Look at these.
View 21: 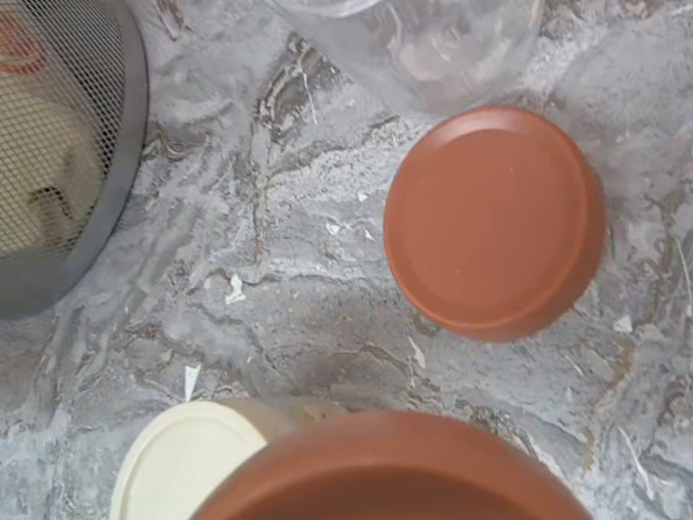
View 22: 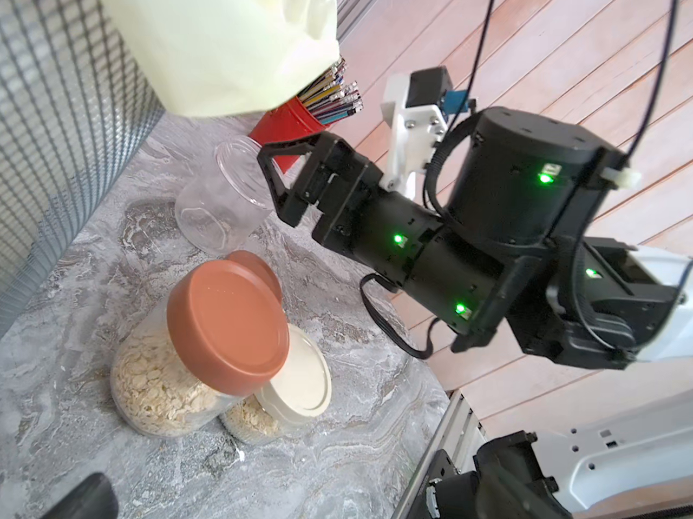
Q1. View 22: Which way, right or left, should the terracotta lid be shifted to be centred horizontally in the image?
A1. right

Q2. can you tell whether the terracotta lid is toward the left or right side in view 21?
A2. right

